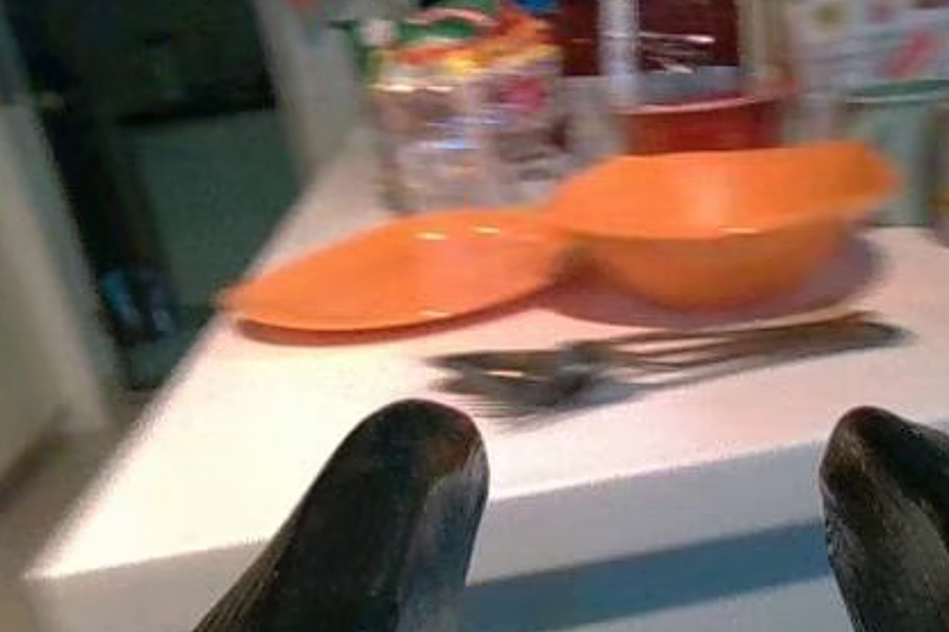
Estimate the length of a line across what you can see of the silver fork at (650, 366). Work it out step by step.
Physical span ≈ 20.2 cm
Opposite edges: (451, 390), (900, 338)
Span in the image = √((900 - 451)² + (390 - 338)²) = 452 px
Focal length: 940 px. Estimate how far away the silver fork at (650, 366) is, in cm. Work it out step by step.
Depth = focal length × physical span / span in the image = 940 × 20.2 / 452 = 42.0 cm
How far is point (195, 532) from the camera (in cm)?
33.7
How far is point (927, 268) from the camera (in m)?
0.49
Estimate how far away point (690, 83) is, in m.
0.69
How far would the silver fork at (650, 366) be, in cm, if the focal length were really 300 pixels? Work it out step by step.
Depth = focal length × physical span / span in the image = 300 × 20.2 / 452 = 13.4 cm
